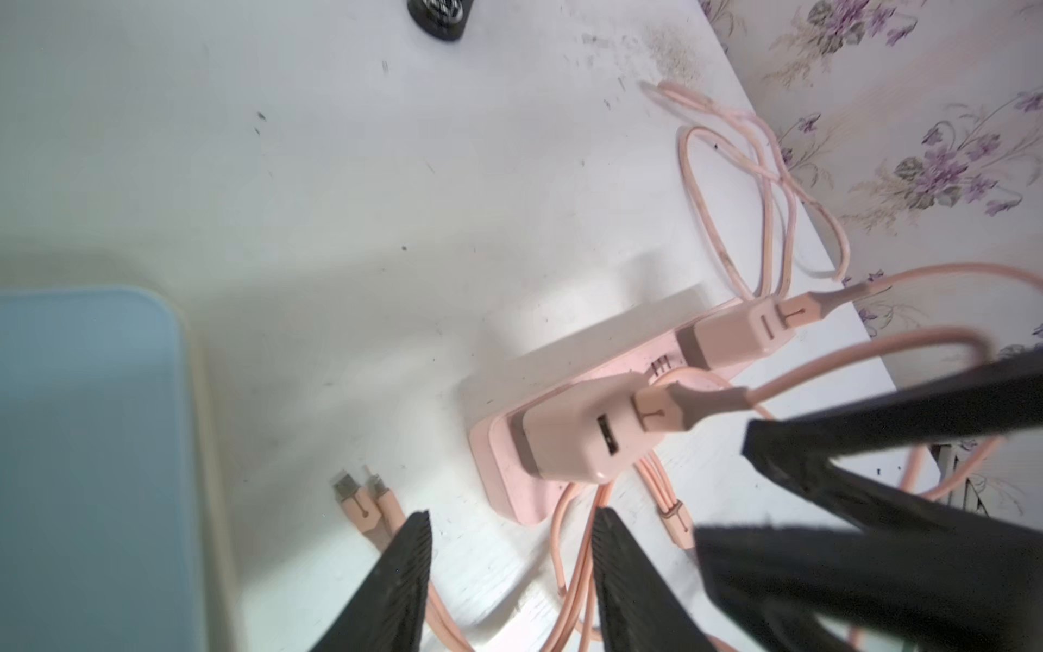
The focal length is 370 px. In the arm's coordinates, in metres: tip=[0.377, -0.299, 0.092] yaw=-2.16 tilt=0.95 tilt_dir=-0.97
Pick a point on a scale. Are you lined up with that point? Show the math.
Scale: pixel (84, 451)
Where the gripper would land if lowered vertically: (435, 510)
Offset right in the picture ~ -0.100 m
Offset up in the picture ~ 0.017 m
Picture right, in the arm's axes = (cos(yaw), sin(yaw)) = (cos(-2.16), sin(-2.16)) = (-0.556, -0.831)
Picture up, in the arm's axes = (-sin(yaw), cos(yaw)) = (0.831, -0.556)
Move = offset right * picture right + offset up * picture up = -0.100 * (-0.556, -0.831) + 0.017 * (0.831, -0.556) = (0.070, 0.074) m
Goal = tip + move = (0.377, -0.299) + (0.070, 0.074) = (0.447, -0.225) m
Length of the move = sqrt(0.070**2 + 0.074**2) = 0.102 m
Lined up (within 0.02 m)? 0.102 >= 0.02, so no
